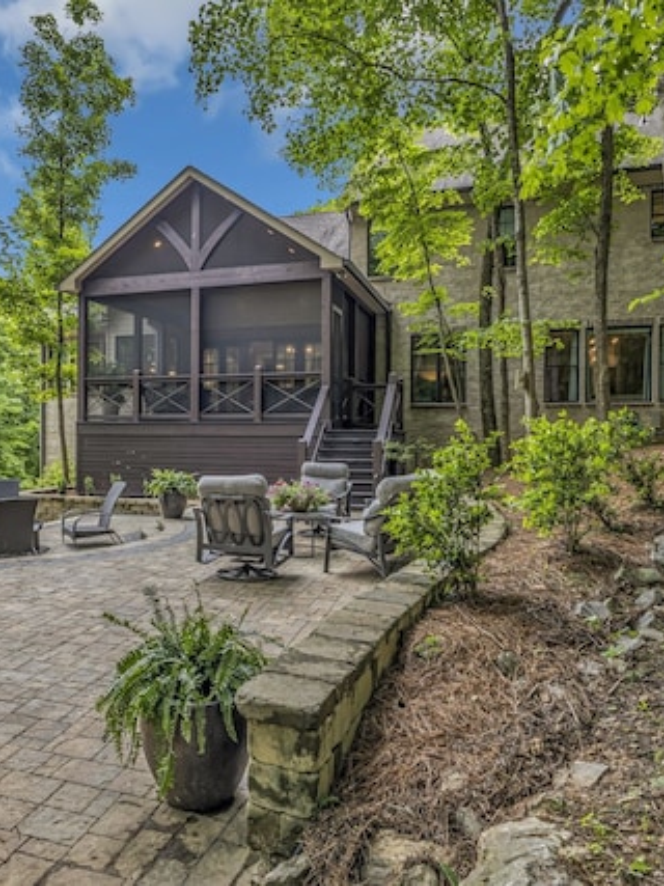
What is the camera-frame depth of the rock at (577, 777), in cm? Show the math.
Edge pixels: (556, 773), (603, 777)
Physical size across the view ≈ 15.4 cm
Size in pixels = √((603 - 556)² + (777 - 773)²) = 47 px
Focal length ≈ 610 px
Depth = focal length · physical size / size in pixels = 610 · 15.4 / 47 = 199.9 cm
